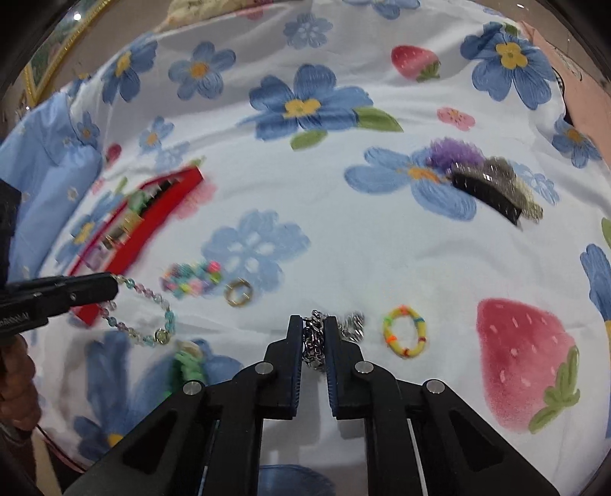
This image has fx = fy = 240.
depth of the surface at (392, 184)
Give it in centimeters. 21.8 centimeters
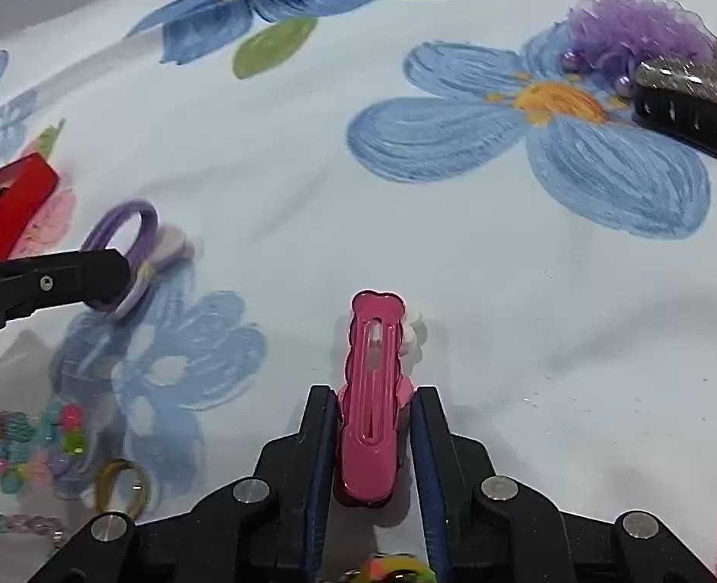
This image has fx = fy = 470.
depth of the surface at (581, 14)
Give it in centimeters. 18.3 centimeters
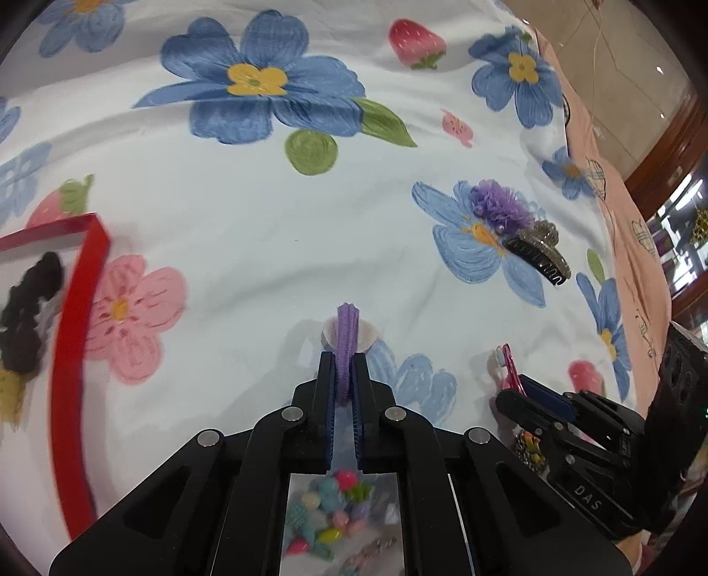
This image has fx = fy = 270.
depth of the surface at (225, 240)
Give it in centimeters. 15.7 centimeters
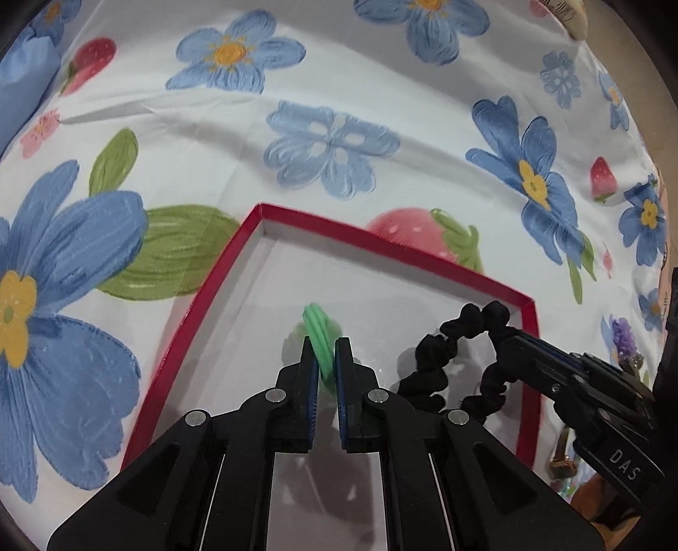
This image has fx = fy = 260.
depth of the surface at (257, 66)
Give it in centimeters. 19.2 centimeters
